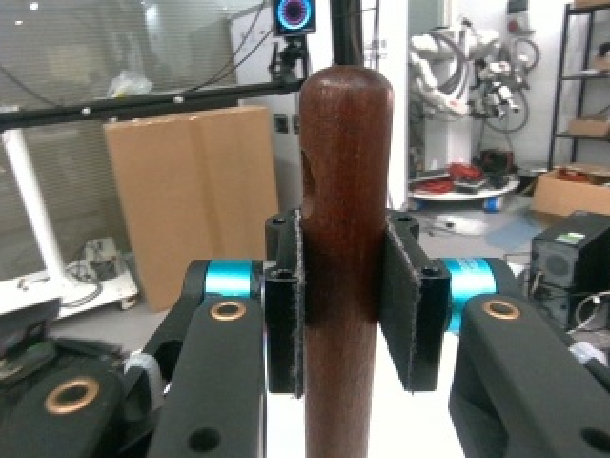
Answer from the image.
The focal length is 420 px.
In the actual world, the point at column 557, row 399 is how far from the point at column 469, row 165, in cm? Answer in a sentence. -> The point at column 469, row 165 lies at a distance from the point at column 557, row 399 of about 337.2 centimetres.
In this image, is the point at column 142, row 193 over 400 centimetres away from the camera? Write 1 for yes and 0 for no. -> 0
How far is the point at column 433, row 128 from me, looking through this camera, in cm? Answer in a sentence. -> The distance from the camera to the point at column 433, row 128 is 326.7 centimetres.
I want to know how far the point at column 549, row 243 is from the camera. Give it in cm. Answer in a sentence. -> Seen from the camera, the point at column 549, row 243 lies at a depth of 160.7 centimetres.
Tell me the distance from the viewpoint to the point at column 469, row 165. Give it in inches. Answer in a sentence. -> The point at column 469, row 165 lies at roughly 124.2 inches from the camera.
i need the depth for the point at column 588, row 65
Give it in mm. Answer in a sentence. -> The point at column 588, row 65 sits 3103 millimetres from the camera.
